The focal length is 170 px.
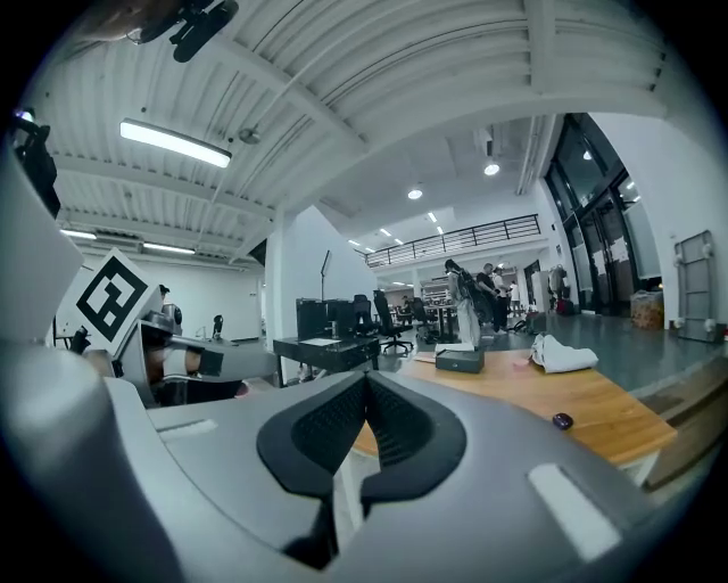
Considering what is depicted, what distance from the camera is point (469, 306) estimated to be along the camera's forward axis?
94.92 inches

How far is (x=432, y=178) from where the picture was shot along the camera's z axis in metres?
5.10

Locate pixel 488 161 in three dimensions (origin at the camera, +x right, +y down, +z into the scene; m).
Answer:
(3.841, -3.964, 3.971)

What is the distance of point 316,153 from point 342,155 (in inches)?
11.81

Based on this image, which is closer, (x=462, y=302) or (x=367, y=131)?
(x=367, y=131)

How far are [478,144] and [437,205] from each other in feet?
8.31

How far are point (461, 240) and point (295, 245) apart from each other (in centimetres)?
574.7

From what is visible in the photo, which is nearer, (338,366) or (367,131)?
(338,366)

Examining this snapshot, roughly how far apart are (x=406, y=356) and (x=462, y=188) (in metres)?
6.05

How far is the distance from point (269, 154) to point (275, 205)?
1111 mm

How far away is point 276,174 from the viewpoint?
184.4 centimetres

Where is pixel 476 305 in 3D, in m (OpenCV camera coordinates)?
(1.681, 0.279, 2.358)

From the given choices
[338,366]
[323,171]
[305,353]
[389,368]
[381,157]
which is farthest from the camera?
[389,368]

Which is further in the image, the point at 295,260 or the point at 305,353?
the point at 295,260

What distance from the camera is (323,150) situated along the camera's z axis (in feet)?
5.23

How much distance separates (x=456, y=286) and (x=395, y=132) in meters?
2.22

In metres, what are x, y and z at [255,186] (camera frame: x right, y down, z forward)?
(-1.545, -1.416, 1.952)

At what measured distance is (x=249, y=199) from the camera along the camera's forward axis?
2.21m

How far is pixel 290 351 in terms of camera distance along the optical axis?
4.709 ft

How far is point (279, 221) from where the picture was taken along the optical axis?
2.35 m

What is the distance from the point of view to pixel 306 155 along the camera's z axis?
5.318 feet

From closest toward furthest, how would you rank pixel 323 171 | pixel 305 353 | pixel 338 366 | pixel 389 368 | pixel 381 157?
1. pixel 338 366
2. pixel 305 353
3. pixel 381 157
4. pixel 323 171
5. pixel 389 368

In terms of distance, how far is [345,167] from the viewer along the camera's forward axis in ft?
5.36
